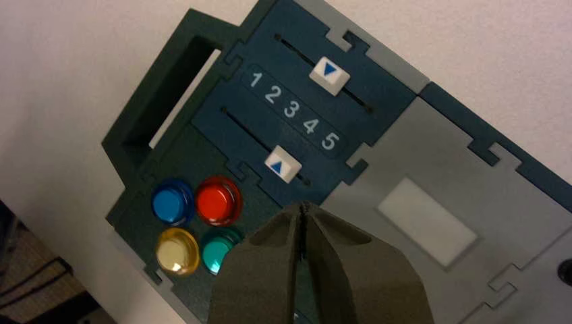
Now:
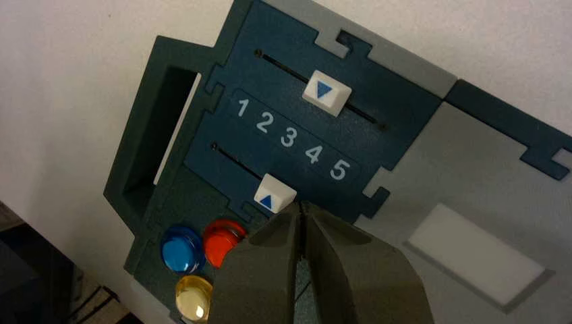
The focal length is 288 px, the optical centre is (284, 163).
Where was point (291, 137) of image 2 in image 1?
[293, 109]
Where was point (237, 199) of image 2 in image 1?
[236, 159]
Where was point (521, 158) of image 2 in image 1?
[468, 147]
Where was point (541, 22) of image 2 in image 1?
[490, 65]
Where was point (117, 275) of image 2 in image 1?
[77, 244]
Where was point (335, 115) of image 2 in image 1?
[334, 94]
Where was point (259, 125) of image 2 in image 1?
[267, 96]
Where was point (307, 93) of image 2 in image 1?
[315, 71]
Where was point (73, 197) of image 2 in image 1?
[47, 159]
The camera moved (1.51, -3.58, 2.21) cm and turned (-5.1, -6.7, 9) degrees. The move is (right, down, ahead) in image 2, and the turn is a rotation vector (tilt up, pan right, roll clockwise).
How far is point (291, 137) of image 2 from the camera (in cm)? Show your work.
Same point in image 1: (293, 109)
Lens distortion: small
Corrected for the turn = (293, 109) rotated by (5.1, 6.7, -9) degrees = (317, 78)
Parallax in y = 78 − 137 = -59 px
Pixels from centre = 78 − 163 = -85 px
Depth = (focal length × move down − pixels from centre × move ahead) ÷ parallax = (288 × (-3.58) − (-85) × 2.21) ÷ (-59) = (-1031.04 − (-187.85)) ÷ (-59) = -843.19 ÷ (-59) = 14.3 cm
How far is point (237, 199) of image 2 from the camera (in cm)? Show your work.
Same point in image 1: (236, 159)
Lens distortion: small
Corrected for the turn = (236, 159) rotated by (5.1, 6.7, -9) degrees = (268, 138)
Parallax in y = 138 − 199 = -61 px
Pixels from centre = 138 − 163 = -25 px
Depth = (focal length × move down − pixels from centre × move ahead) ÷ parallax = (288 × (-3.58) − (-25) × 2.21) ÷ (-61) = (-1031.04 − (-55.25)) ÷ (-61) = -975.79 ÷ (-61) = 16.0 cm
